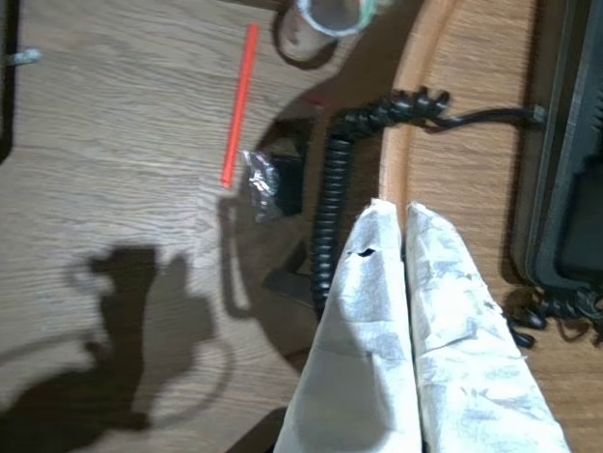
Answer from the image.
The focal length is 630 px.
Need to know the nearer one: point <282, 169> or point <582, 170>. -> Going with point <582, 170>.
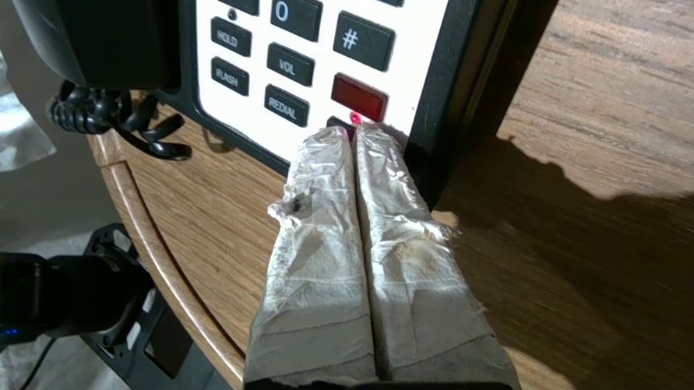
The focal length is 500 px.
Need to know the nearer one: the white keypad at pixel <288, 46> or point <351, 192>. -> Going with point <351, 192>.
